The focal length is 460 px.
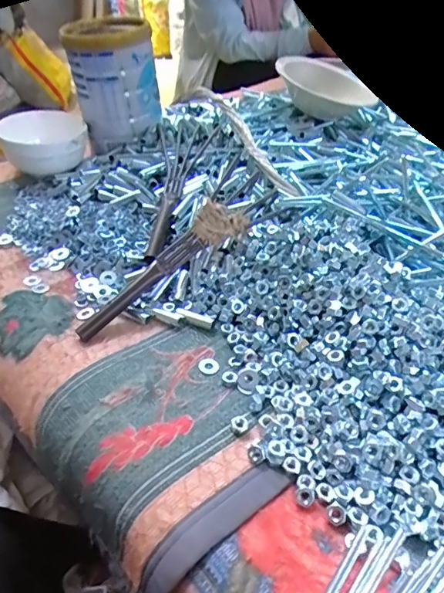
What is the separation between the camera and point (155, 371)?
1.377 feet

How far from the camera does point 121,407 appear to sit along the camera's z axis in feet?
1.268

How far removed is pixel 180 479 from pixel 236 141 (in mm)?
525

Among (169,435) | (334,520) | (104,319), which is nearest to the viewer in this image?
(334,520)

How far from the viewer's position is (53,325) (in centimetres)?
46.3

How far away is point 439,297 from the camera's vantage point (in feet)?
1.420

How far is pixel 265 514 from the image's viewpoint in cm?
32.8

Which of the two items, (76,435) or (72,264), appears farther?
(72,264)

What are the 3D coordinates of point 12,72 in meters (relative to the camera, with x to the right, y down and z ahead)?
(-1.085, -1.161, 2.399)

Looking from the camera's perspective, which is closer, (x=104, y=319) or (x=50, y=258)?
(x=104, y=319)

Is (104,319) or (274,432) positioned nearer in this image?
(274,432)

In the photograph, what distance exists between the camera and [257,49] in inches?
48.27

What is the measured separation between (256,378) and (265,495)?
4.08 inches

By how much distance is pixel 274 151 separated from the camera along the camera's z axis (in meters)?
0.703

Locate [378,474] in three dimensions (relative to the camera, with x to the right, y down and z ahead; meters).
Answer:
(0.114, 0.130, 0.337)

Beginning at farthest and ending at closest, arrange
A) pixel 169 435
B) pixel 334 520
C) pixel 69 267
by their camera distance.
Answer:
1. pixel 69 267
2. pixel 169 435
3. pixel 334 520

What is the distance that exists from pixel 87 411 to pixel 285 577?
195 mm

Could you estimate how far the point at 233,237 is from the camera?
1.708 ft

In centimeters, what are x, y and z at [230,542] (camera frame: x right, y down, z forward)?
(0.6, 16.5, 31.0)

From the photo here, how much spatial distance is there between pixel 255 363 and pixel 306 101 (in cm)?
52.0

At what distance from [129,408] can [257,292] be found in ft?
0.553

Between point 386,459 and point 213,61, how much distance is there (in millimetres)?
1326

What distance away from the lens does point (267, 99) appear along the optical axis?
2.674ft
